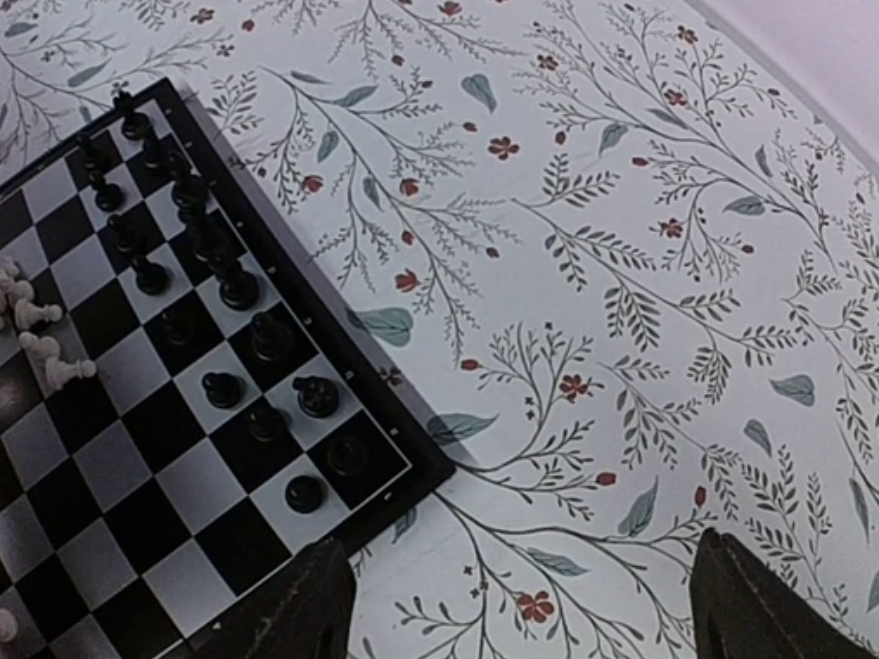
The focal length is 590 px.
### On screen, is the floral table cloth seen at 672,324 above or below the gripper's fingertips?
above

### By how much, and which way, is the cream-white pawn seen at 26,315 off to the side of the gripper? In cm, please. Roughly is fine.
left 23 centimeters

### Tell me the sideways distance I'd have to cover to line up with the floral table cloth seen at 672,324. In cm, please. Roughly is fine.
right 8 centimeters

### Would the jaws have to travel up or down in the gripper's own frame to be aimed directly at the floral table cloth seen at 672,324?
down

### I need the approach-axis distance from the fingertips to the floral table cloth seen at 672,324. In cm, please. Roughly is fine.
approx. 20 centimeters

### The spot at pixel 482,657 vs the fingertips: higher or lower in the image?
lower

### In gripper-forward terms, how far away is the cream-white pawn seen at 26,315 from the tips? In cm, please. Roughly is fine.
approx. 12 centimeters

